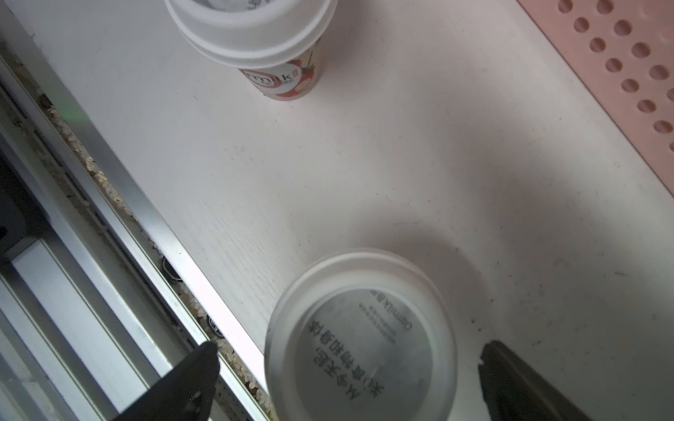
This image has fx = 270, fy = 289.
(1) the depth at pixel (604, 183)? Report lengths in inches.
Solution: About 6.7 in.
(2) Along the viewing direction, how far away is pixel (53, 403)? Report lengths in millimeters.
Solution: About 165 mm.
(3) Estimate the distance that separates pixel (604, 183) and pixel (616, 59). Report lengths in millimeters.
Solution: About 71 mm.
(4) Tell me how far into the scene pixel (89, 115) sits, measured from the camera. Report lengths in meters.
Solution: About 0.173 m.
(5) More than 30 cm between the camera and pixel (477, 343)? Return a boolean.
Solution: False
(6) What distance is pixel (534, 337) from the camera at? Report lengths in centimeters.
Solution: About 16.9 cm.
